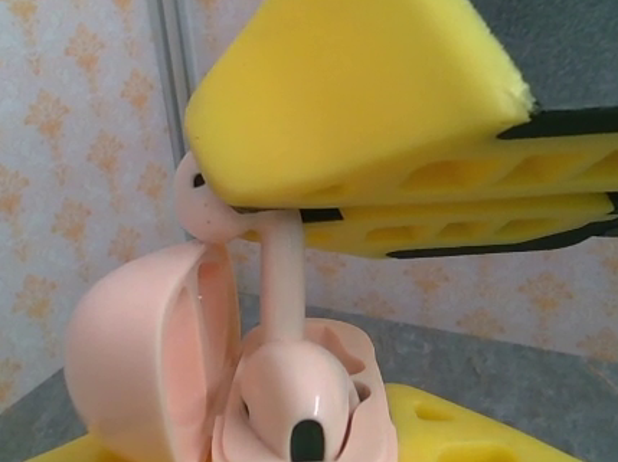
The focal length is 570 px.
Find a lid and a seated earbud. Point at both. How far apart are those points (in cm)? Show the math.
Lid: at (153, 338), depth ≈ 5.5 cm
Seated earbud: at (300, 399), depth ≈ 5.7 cm
Offset across the image ≈ 1.6 cm
Depth offset = 5.7 − 5.5 = 0.2 cm
Total distance = √(offset across the image² + depth offset²) = √(1.6² + 0.2²) = 1.6 cm
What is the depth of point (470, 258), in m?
0.692
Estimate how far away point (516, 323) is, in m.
0.695
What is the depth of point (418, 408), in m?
0.075
